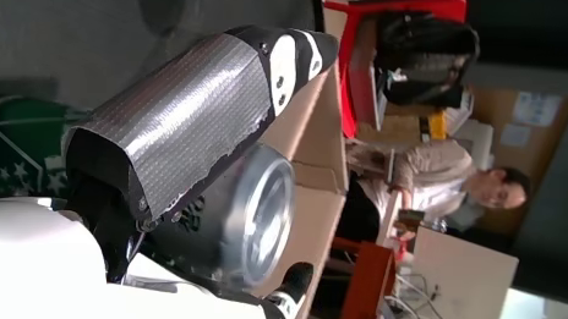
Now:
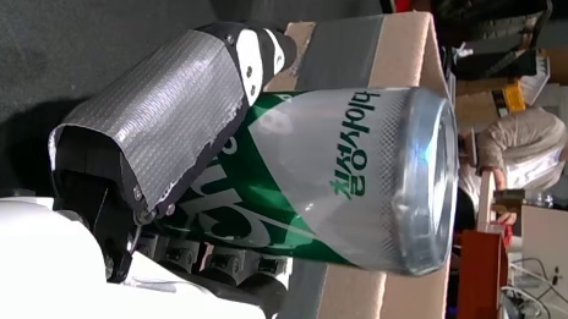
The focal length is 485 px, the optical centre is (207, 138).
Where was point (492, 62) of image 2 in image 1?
[420, 92]
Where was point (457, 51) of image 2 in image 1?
[392, 75]
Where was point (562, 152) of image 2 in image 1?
[463, 184]
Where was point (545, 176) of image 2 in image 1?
[446, 203]
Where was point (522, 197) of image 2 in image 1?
[421, 219]
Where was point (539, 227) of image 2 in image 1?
[430, 248]
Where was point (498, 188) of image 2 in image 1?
[404, 207]
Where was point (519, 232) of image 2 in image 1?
[412, 250]
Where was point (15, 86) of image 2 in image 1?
out of view
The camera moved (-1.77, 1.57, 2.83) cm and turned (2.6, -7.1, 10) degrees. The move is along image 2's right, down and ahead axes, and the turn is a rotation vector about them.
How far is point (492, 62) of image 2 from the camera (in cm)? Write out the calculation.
In image 1: (420, 92)
Lens distortion: small
Corrected for the turn = (420, 92) rotated by (-2.6, 7.1, -10) degrees = (484, 68)
Shift in x = 484 - 492 = -8 px, too small to triangulate
Depth by eye ≈ 184.7 cm
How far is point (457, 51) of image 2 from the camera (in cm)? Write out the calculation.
In image 1: (392, 75)
Lens distortion: small
Corrected for the turn = (392, 75) rotated by (-2.6, 7.1, -10) degrees = (450, 56)
Shift in x = 450 - 457 = -7 px, too small to triangulate
Depth by eye ≈ 190.7 cm
